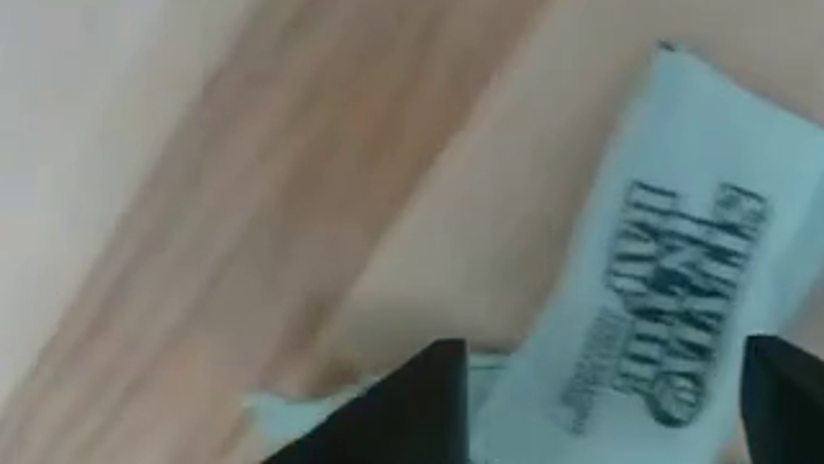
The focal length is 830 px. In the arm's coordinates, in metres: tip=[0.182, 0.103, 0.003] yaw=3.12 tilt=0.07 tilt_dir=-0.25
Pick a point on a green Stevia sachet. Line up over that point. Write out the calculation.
Green Stevia sachet: at (673, 316)
Where the gripper would land: (614, 355)
Gap right in the picture ≈ 0.009 m
Gap up in the picture ≈ 0.006 m
Picture right, in the arm's axes = (cos(yaw), sin(yaw)) = (cos(3.12), sin(3.12)) = (-1.000, 0.022)
Picture up, in the arm's axes = (-sin(yaw), cos(yaw)) = (-0.022, -1.000)
Move = gap right × picture right + gap up × picture up = 0.009 × (-1.000, 0.022) + 0.006 × (-0.022, -1.000) = (-0.009, -0.006) m
Target = tip + move = (0.182, 0.103) + (-0.009, -0.006) = (0.173, 0.097) m
Distance to move = √((-0.009)² + (-0.006)²) = 0.011 m
Already lined up (within 0.02 m)? 0.011 < 0.02, so yes
